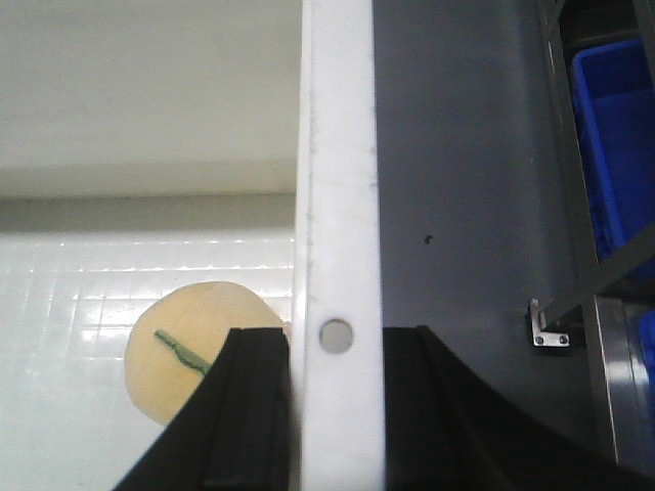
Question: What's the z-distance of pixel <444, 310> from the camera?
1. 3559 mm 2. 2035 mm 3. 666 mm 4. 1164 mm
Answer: 4.

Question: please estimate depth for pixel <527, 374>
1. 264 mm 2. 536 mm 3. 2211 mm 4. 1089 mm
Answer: 4.

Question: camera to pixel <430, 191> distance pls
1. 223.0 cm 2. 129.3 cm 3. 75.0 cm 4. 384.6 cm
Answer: 2.

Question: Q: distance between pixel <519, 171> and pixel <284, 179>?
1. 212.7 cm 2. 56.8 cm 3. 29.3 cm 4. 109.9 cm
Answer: 4.

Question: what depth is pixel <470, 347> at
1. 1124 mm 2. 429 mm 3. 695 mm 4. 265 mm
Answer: 1.

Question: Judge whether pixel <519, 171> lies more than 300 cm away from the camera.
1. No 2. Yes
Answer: 1.

